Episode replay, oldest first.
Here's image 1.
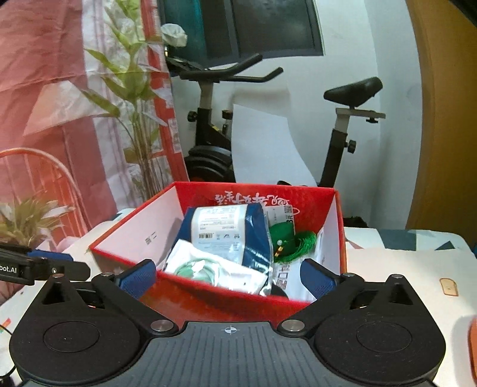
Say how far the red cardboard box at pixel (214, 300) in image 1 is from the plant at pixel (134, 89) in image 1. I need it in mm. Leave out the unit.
737

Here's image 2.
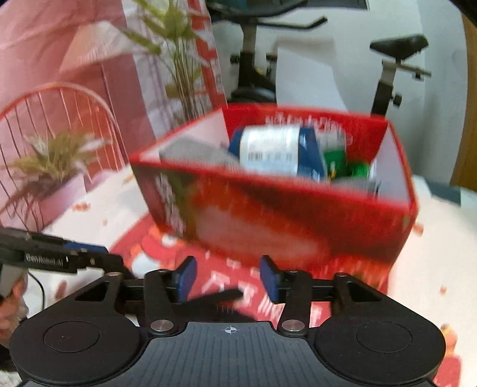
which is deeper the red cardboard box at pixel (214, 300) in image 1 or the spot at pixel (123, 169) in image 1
spot at pixel (123, 169) in image 1

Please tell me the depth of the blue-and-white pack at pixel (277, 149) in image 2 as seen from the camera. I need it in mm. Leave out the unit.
311

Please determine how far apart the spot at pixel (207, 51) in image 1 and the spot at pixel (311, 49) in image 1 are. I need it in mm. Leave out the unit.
661

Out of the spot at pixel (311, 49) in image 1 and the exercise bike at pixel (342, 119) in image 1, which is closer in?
exercise bike at pixel (342, 119) in image 1

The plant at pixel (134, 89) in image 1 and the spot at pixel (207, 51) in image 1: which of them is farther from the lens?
spot at pixel (207, 51) in image 1

